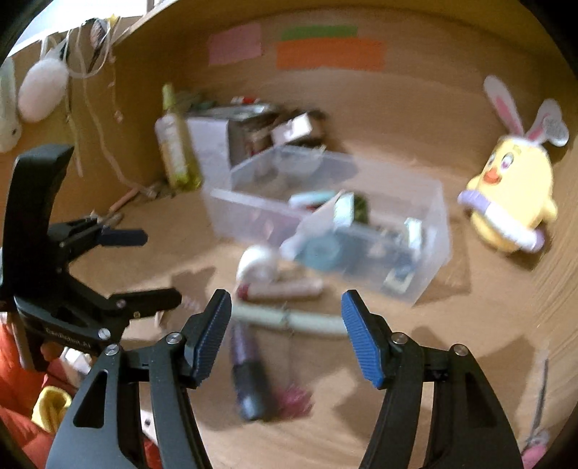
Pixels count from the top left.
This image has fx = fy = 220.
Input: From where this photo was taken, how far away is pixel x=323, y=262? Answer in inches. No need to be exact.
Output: 9 in.
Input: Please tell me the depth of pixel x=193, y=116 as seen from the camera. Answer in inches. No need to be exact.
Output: 14 in.
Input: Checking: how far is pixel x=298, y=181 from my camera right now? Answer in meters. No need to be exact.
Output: 0.36 m.
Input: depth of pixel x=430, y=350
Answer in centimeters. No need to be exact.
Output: 7 cm.
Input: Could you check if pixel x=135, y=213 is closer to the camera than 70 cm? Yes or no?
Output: Yes.
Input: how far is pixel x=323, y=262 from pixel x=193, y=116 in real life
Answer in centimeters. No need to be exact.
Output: 37 cm.
